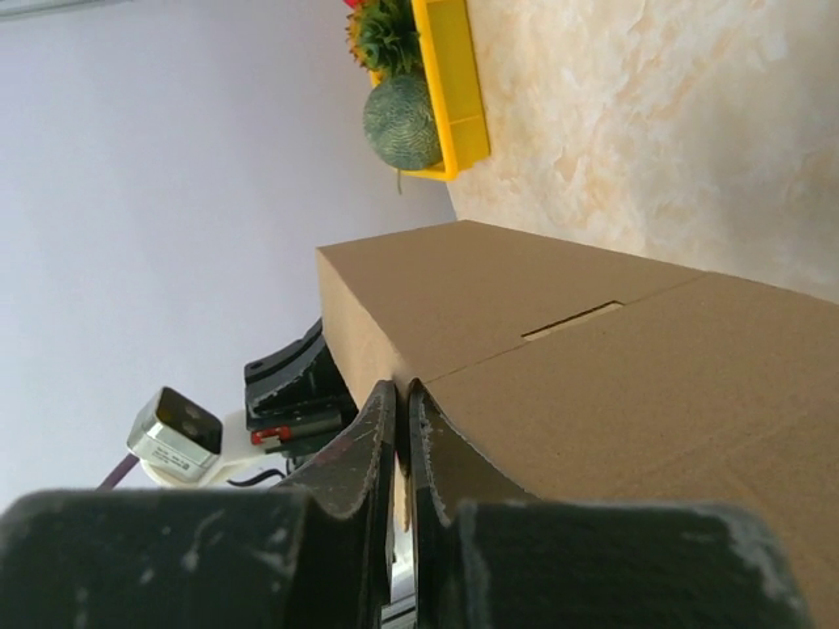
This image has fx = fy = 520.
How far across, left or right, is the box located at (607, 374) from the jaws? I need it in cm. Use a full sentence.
Taken left-right from the claw, the box located at (607, 374) is located 5.0 centimeters to the right.
